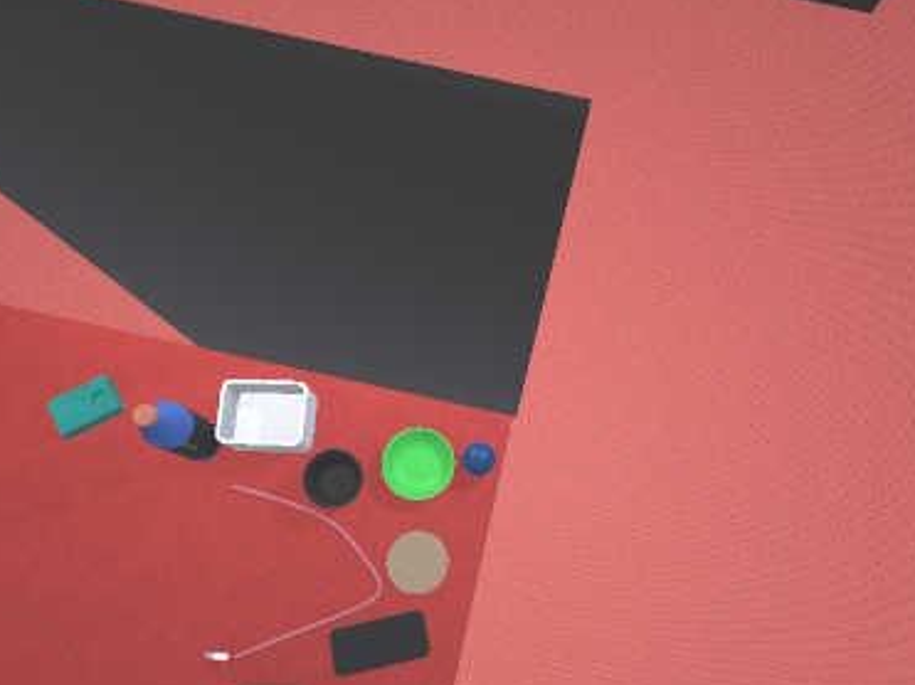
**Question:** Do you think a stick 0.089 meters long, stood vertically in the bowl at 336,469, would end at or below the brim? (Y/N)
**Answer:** N

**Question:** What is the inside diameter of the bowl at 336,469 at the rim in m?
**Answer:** 0.090

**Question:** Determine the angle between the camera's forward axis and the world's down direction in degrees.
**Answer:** 18

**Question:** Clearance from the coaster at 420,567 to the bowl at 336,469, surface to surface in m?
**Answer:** 0.096

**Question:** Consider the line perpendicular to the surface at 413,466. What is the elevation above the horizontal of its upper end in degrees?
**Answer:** 88

